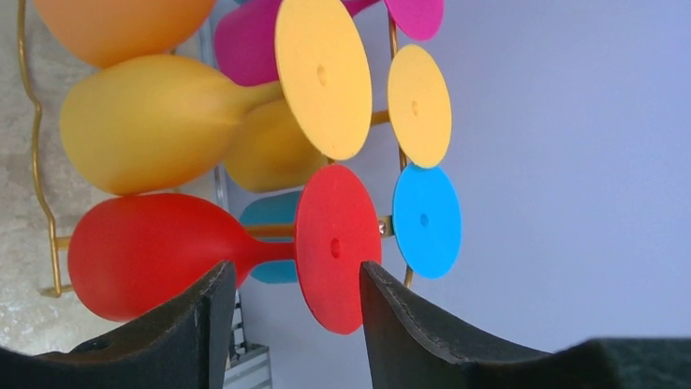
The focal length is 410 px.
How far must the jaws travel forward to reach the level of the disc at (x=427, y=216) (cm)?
8.5 centimeters
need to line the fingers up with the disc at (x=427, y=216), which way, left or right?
Right
